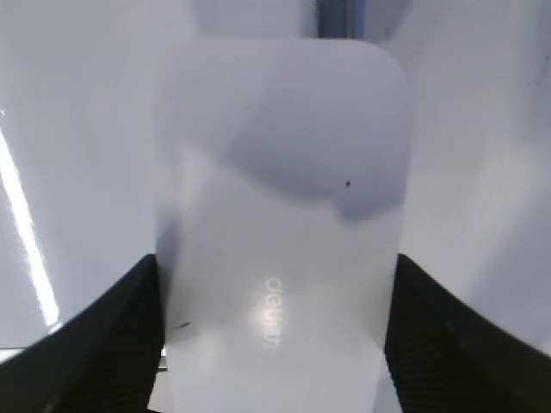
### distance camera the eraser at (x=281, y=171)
Approximately 9.9 centimeters.

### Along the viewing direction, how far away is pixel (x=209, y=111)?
Approximately 9.6 centimeters.

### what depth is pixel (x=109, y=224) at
Approximately 21.1 centimeters.

